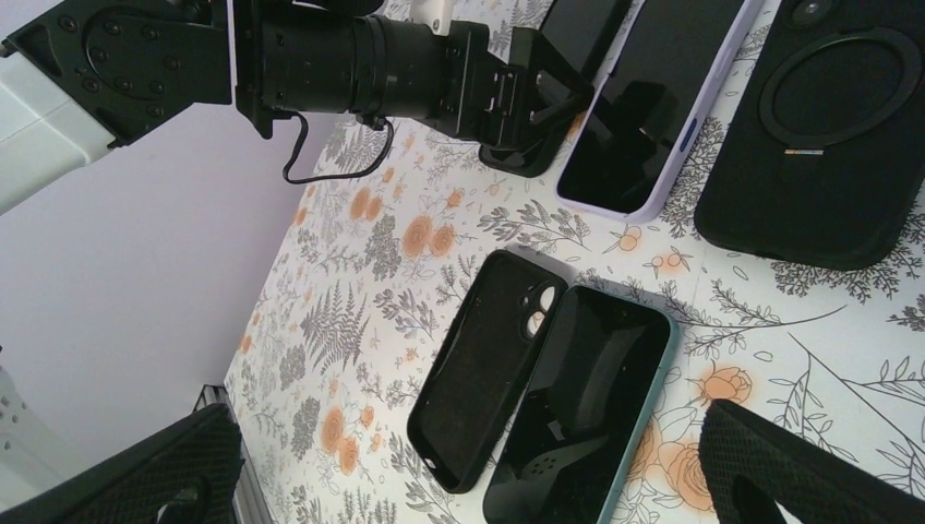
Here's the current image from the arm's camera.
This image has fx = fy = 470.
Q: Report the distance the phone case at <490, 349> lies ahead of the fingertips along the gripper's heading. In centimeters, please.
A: Roughly 18.5 centimeters.
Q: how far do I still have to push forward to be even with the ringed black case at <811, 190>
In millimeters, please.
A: About 121 millimeters, forward only.
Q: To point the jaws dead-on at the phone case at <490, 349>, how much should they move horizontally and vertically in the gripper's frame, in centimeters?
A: It's 1.0 centimeters right and 11.1 centimeters down.
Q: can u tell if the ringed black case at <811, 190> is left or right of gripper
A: Right, I think.
